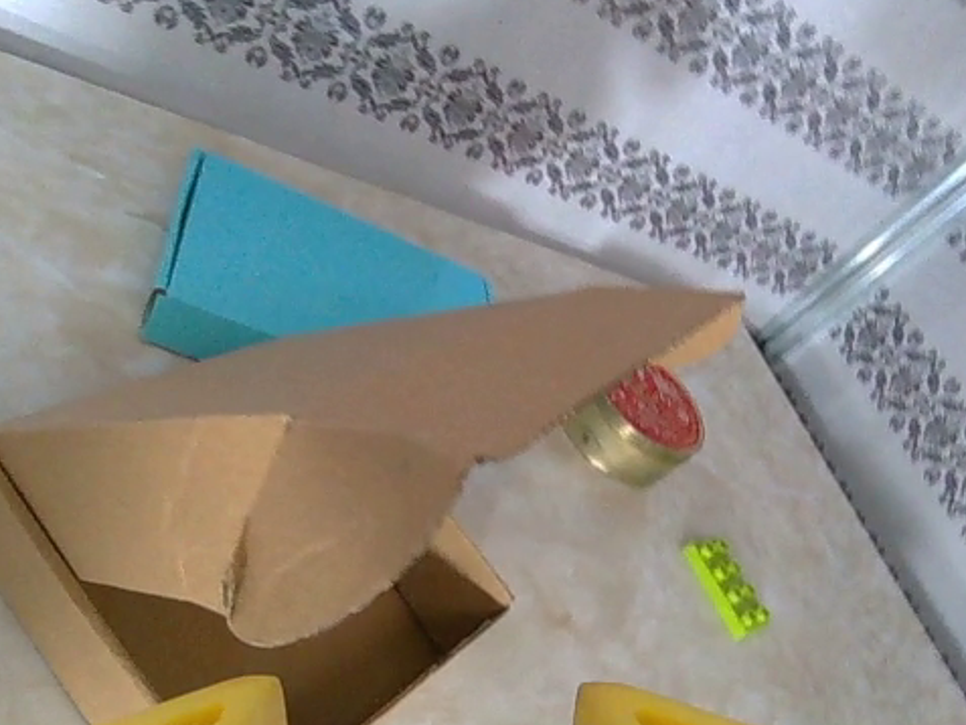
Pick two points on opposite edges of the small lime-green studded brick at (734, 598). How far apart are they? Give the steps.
Real size ~ 6.4 cm
Endpoints: (699, 539), (754, 631)
Size in pixels = sqrt((754 - 699)**2 + (631 - 539)**2) = 107 px
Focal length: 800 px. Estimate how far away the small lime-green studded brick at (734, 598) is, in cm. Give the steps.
Distance from the camera = focal length * real size / size in pixels = 800 * 6.4 / 107 = 47.9 cm
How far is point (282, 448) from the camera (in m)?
0.160
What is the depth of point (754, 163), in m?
0.680
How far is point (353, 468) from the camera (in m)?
0.145
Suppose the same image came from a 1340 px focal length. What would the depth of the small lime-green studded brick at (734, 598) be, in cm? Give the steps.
Distance from the camera = focal length * real size / size in pixels = 1340 * 6.4 / 107 = 80.1 cm
